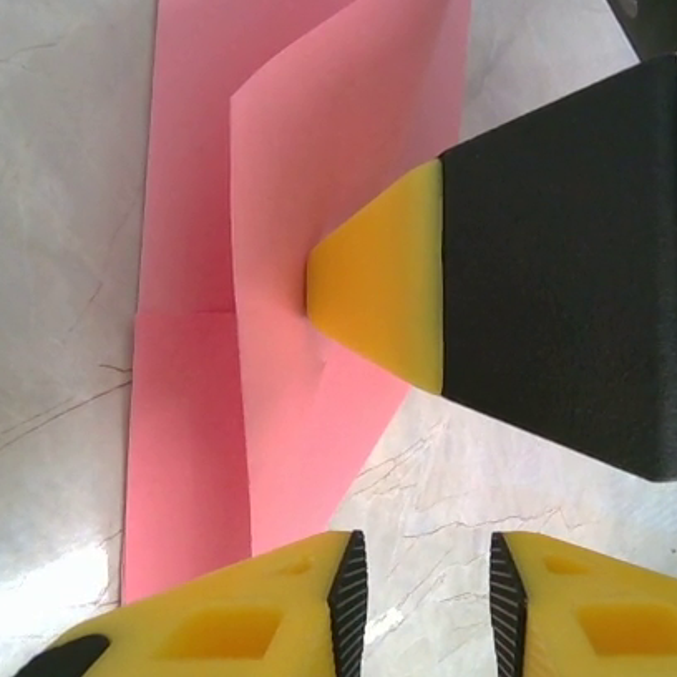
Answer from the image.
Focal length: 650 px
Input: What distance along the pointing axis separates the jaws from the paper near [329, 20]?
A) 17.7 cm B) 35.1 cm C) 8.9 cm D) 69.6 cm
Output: C
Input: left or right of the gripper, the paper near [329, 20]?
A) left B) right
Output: A
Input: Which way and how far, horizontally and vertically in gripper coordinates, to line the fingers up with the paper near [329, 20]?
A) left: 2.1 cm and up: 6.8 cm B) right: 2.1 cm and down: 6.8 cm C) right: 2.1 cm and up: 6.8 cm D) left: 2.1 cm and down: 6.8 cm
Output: A
